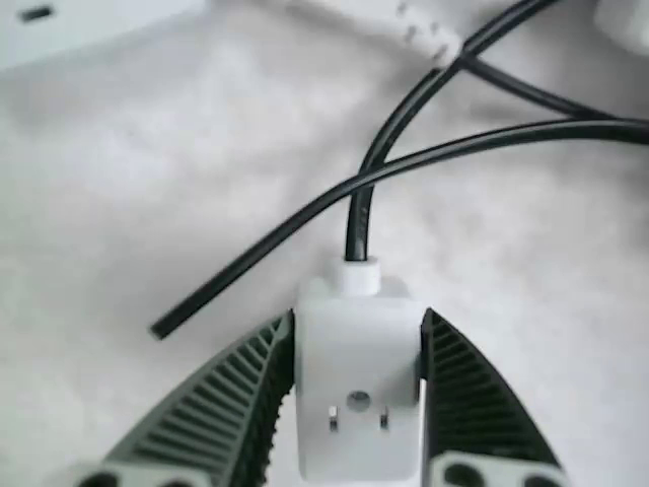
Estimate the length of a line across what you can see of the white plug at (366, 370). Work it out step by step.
Actual size ≈ 2.9 cm
Opposite edges: (295, 370), (418, 370)
Size in the image = 418 - 295 = 123 px
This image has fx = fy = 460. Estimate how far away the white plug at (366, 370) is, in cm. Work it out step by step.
Depth = focal length · actual size / size in the image = 460 · 2.9 / 123 = 10.8 cm
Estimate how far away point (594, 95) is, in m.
0.113
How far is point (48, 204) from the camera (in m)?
0.122
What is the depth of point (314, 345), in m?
0.108
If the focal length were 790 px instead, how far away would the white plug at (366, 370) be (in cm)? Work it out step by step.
Depth = focal length · actual size / size in the image = 790 · 2.9 / 123 = 18.6 cm
